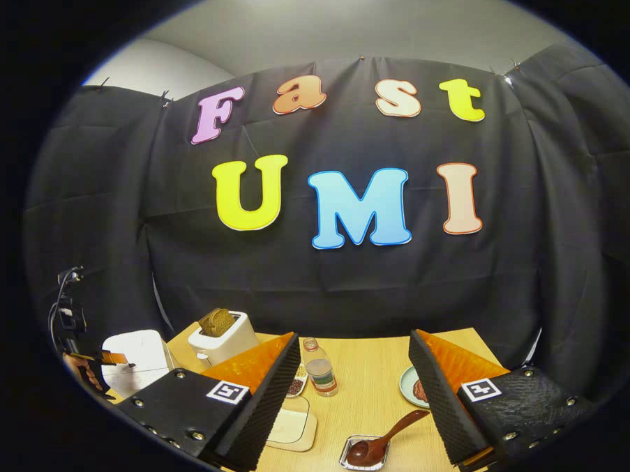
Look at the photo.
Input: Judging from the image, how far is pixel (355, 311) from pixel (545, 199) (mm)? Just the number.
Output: 913
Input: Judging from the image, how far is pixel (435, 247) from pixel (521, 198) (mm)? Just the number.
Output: 443
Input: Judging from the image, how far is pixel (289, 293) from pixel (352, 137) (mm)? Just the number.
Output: 685
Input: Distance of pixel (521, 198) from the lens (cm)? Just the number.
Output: 58.5
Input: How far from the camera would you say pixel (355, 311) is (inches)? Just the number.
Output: 29.9
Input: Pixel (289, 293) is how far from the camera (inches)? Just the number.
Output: 31.7
